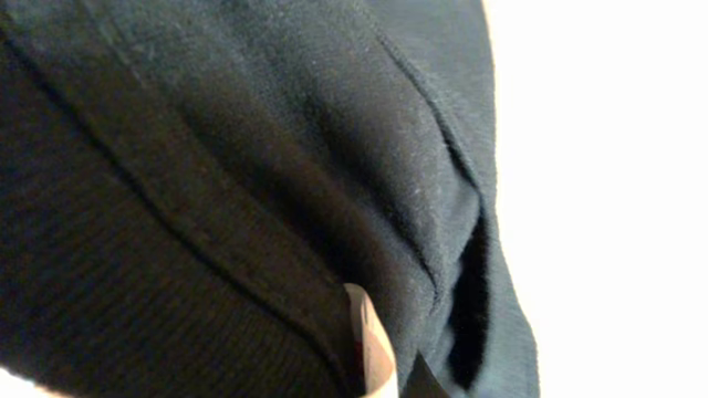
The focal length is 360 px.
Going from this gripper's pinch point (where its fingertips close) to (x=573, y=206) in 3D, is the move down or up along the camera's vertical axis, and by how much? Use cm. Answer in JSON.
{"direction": "up", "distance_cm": 2.8}

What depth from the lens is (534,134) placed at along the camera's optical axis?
0.993ft

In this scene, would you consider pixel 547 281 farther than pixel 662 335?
No

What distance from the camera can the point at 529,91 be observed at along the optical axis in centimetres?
30.1

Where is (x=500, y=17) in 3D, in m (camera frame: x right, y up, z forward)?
(0.120, 0.151, 0.295)

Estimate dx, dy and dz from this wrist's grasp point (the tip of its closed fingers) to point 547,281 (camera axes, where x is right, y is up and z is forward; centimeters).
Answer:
(16.6, -3.7, 21.3)

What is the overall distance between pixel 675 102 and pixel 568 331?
0.229 metres

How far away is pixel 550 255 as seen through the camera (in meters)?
0.308

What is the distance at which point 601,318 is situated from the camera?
1.046ft

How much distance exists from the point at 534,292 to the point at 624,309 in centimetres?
9.4

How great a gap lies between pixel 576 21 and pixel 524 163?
0.130 m

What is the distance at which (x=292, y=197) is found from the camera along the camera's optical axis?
109 millimetres

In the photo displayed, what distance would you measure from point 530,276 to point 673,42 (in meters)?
0.248

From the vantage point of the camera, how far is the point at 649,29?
31.5 cm

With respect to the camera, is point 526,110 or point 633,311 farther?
point 633,311

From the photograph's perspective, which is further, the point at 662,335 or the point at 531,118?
the point at 662,335

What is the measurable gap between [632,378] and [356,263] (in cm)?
36.4

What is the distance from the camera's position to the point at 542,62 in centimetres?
30.1

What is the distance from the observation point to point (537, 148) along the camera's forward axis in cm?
30.3

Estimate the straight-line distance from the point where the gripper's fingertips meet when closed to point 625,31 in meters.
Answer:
0.369

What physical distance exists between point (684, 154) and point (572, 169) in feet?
0.380

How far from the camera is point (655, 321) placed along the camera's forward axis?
32.8 cm

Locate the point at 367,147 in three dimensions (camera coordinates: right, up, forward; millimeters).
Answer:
(4, 17, 120)

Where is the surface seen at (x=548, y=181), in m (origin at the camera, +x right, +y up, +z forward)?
(0.165, 0.015, 0.306)
